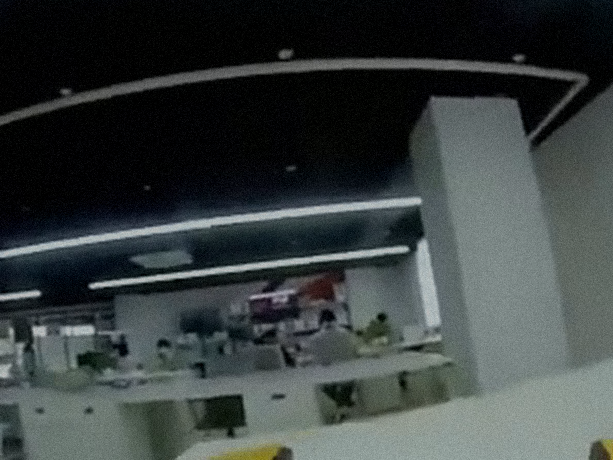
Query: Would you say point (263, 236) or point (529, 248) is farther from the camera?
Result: point (263, 236)
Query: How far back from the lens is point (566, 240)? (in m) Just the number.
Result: 2.97
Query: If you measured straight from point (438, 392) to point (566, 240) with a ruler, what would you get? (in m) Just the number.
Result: 1.60
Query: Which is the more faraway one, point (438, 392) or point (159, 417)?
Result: point (438, 392)
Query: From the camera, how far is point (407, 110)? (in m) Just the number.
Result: 2.97
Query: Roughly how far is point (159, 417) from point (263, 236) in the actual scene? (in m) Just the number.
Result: 2.48
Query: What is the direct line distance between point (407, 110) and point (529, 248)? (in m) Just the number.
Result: 1.29
